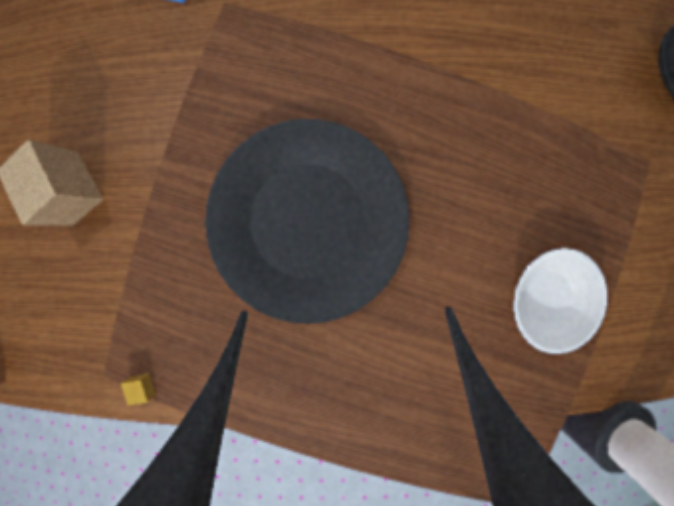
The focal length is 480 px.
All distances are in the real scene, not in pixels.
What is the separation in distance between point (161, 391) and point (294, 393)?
148 mm

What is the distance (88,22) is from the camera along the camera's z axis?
47.3 cm

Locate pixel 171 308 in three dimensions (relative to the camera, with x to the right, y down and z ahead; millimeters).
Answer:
(-175, 58, 487)

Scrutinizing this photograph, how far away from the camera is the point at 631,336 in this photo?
1.581 ft

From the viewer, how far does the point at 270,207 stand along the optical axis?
18.74 inches

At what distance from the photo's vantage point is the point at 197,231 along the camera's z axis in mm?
483

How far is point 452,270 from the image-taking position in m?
0.48

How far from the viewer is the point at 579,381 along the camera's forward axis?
0.48 meters

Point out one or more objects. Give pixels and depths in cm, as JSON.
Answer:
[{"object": "block", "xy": [137, 389], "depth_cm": 46.7}, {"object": "bowl", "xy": [560, 300], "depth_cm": 47.6}, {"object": "plate", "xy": [308, 221], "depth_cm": 47.6}, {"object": "box", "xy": [48, 185], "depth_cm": 38.6}]

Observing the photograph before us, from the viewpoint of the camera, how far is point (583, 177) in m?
0.47

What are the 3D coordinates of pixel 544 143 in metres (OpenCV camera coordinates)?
(0.219, -0.116, 0.472)

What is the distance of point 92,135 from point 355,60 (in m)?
0.30

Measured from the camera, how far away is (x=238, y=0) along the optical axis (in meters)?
0.47
